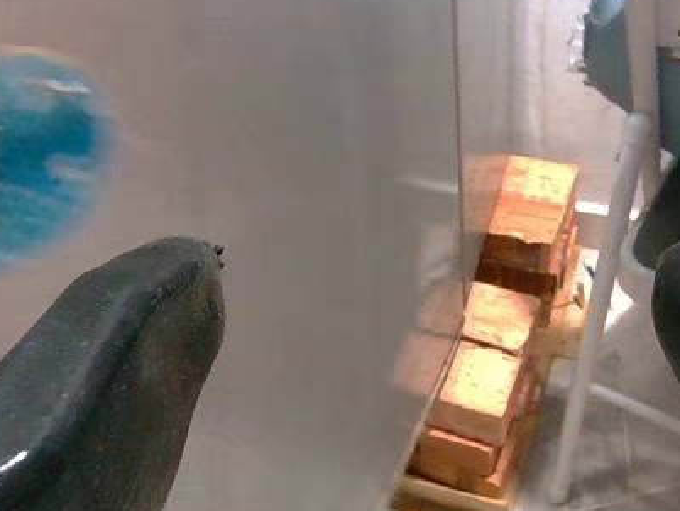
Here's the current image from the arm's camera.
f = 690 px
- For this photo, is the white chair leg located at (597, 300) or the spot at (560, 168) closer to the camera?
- the white chair leg located at (597, 300)
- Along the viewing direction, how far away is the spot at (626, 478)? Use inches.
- 34.1 inches
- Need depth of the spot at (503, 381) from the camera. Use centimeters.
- 78.2 centimeters
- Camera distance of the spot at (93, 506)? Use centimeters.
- 6.7 centimeters
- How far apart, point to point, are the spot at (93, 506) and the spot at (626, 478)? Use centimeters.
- 92.9 centimeters
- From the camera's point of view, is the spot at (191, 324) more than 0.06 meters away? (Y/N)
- Y
